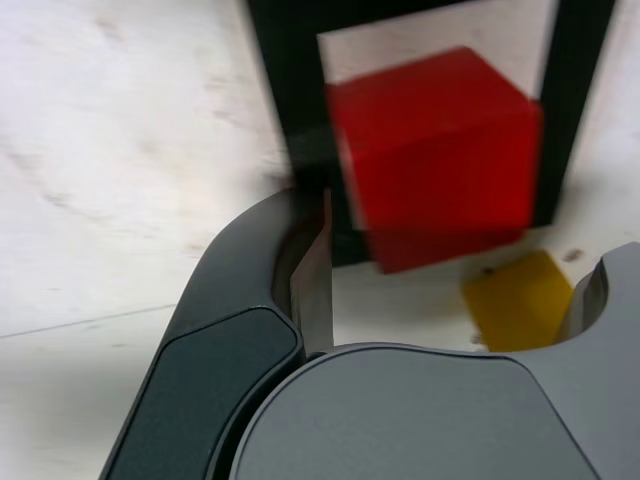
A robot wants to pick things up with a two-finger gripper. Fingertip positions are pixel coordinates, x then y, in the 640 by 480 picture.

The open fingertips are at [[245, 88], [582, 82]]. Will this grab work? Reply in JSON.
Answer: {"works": true}

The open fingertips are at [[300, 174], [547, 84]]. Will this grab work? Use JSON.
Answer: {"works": true}

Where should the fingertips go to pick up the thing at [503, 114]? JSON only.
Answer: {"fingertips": [[344, 247], [563, 15]]}

